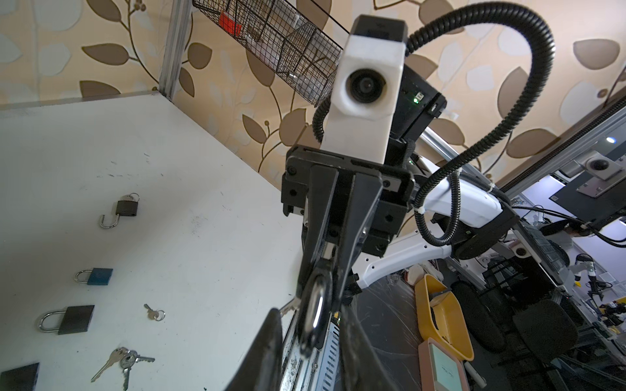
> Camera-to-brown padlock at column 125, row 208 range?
approximately 0.43 meters
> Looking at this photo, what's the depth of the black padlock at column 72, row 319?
approximately 0.30 meters
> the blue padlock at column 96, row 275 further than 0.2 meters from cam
yes
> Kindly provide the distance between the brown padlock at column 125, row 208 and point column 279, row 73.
approximately 0.43 meters
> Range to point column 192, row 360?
approximately 0.35 meters
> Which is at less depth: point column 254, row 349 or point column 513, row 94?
point column 254, row 349
